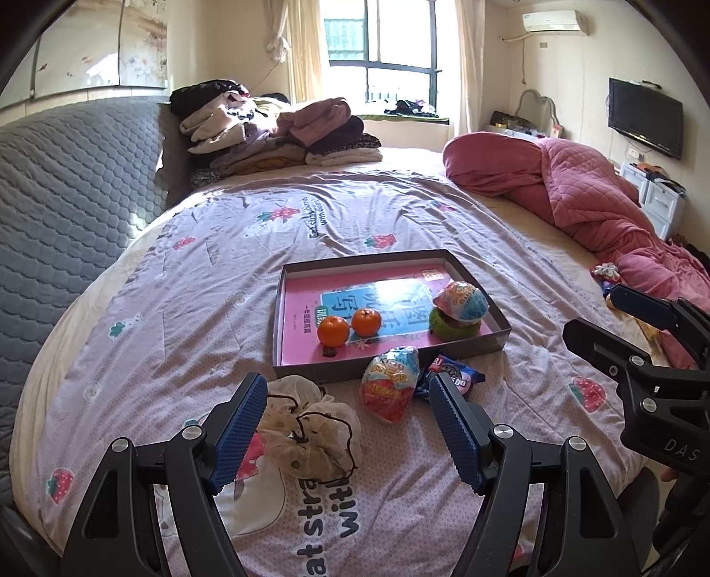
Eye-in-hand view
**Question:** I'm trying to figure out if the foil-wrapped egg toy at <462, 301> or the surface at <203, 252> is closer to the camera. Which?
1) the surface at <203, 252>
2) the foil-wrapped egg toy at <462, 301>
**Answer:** 2) the foil-wrapped egg toy at <462, 301>

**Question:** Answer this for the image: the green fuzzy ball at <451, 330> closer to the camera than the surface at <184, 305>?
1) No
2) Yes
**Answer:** 2) Yes

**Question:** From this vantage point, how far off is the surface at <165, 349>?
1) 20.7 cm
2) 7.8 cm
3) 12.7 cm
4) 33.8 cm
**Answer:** 4) 33.8 cm

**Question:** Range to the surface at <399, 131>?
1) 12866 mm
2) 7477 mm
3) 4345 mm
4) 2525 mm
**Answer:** 4) 2525 mm

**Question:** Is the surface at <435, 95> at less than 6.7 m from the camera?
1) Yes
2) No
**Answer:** 1) Yes

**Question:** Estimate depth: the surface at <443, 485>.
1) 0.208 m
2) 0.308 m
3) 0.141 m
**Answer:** 1) 0.208 m

